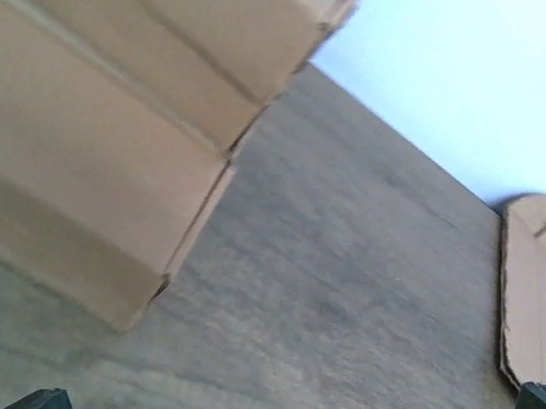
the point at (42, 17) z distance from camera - 10.1 in.
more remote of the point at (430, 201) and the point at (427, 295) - The point at (430, 201).
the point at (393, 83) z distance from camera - 21.6 in.
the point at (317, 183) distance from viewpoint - 16.3 in.
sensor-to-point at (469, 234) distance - 20.6 in.
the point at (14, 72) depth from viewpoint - 9.2 in.
